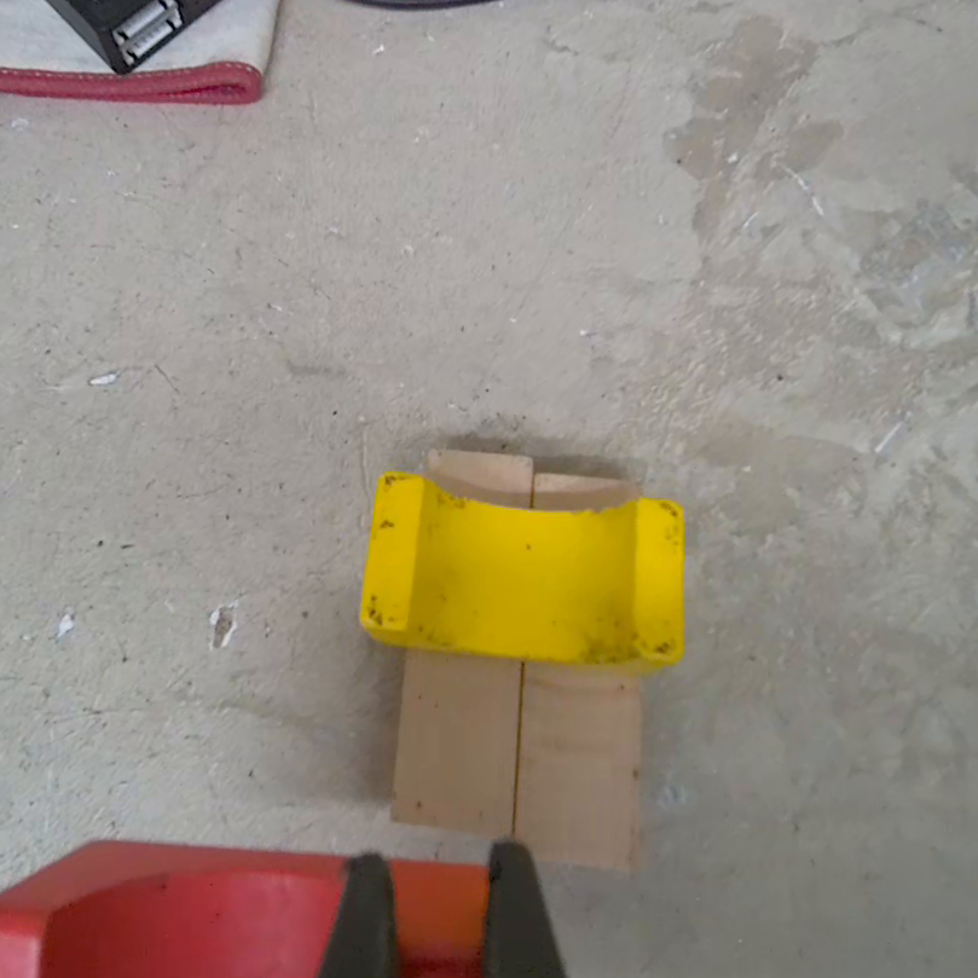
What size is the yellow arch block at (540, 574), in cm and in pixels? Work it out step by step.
Real size ≈ 5.7 cm
Endpoints: (367, 557), (682, 589)
Apparent size = √((682 - 367)² + (589 - 557)²) = 317 px
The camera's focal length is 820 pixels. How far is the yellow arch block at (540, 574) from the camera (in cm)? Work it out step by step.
Depth = focal length × real size / apparent size = 820 × 5.7 / 317 = 14.7 cm
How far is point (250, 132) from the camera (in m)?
0.240
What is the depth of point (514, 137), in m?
0.235
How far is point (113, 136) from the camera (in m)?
0.242
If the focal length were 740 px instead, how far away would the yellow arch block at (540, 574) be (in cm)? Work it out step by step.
Depth = focal length × real size / apparent size = 740 × 5.7 / 317 = 13.3 cm
